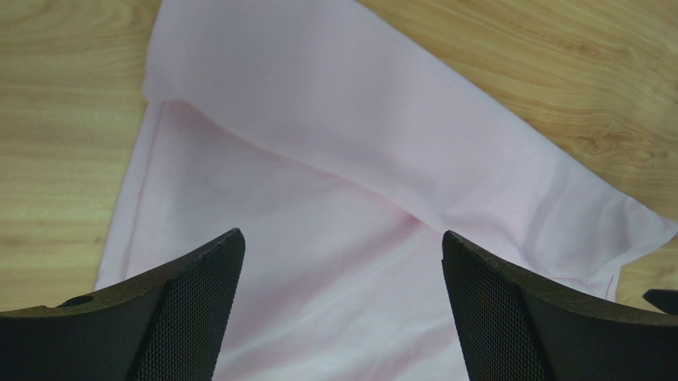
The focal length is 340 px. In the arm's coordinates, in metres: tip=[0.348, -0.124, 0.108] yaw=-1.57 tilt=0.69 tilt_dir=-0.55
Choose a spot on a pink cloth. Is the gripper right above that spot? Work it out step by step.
Pink cloth: pixel (335, 182)
Where the gripper would land: (286, 181)
Error right in the image ≈ 0.036 m
Error up in the image ≈ -0.004 m
Image right, in the arm's axes = (cos(yaw), sin(yaw)) = (cos(-1.57), sin(-1.57)) = (0.001, -1.000)
Image up, in the arm's axes = (-sin(yaw), cos(yaw)) = (1.000, 0.001)
Move = error right × image right + error up × image up = 0.036 × (0.001, -1.000) + (-0.004) × (1.000, 0.001) = (-0.004, -0.036) m
Target = tip + move = (0.348, -0.124) + (-0.004, -0.036) = (0.344, -0.160) m
Length of the move = √((-0.004)² + (-0.036)²) = 0.036 m
Lined up (within 0.02 m)? 0.036 ≥ 0.02, so no
